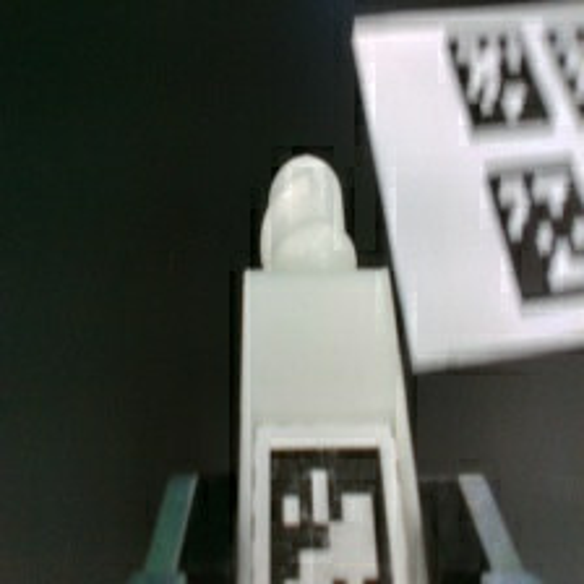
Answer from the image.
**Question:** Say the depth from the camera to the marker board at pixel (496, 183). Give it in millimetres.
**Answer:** 206 millimetres from the camera.

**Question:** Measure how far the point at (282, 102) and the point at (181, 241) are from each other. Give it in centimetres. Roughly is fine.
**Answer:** Looks like 7 centimetres.

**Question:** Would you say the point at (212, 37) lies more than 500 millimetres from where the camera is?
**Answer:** No

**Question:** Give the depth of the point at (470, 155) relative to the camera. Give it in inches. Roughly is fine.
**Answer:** It's about 8 inches away.

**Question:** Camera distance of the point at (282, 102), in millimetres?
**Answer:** It's about 223 millimetres away.

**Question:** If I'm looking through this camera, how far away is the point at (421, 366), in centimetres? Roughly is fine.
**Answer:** The depth is 17 centimetres.

